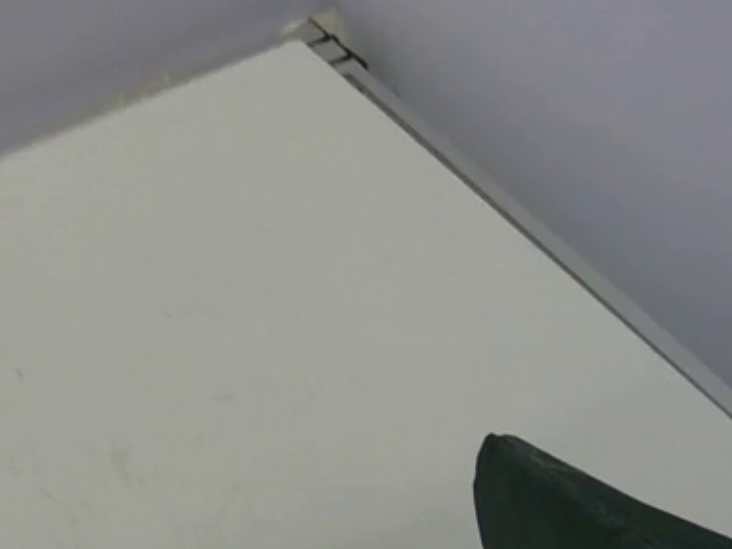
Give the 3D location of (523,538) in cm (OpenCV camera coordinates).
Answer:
(2.3, 3.9, 12.7)

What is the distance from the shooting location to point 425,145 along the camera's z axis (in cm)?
54.0

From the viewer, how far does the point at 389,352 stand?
41.1cm

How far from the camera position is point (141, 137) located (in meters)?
0.53

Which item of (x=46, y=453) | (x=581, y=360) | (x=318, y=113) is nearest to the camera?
(x=46, y=453)

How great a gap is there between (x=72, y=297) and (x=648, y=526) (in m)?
0.38

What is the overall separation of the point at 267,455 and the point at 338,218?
157 mm

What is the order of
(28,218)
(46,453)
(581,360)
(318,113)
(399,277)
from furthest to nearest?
(318,113) → (28,218) → (399,277) → (581,360) → (46,453)

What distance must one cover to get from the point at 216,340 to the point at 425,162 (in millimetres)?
171

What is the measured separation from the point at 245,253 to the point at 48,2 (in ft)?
0.71

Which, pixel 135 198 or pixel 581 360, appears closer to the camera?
pixel 581 360

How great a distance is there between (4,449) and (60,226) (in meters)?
0.15

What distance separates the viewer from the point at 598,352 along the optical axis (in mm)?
413

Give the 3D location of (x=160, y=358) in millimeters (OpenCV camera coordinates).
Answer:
(-100, 41, 407)

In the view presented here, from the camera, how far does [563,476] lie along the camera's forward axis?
11.9 cm

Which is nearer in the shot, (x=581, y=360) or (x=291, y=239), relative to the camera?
(x=581, y=360)

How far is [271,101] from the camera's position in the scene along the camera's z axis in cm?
55.7

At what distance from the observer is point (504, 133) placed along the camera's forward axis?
523 mm

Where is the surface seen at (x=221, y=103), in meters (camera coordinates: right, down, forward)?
(-0.094, -0.110, 0.556)

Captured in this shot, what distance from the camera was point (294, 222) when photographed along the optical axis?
1.558 feet

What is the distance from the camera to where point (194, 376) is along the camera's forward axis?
1.311 feet

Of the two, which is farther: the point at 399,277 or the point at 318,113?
the point at 318,113

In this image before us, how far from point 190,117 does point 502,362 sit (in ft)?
0.87
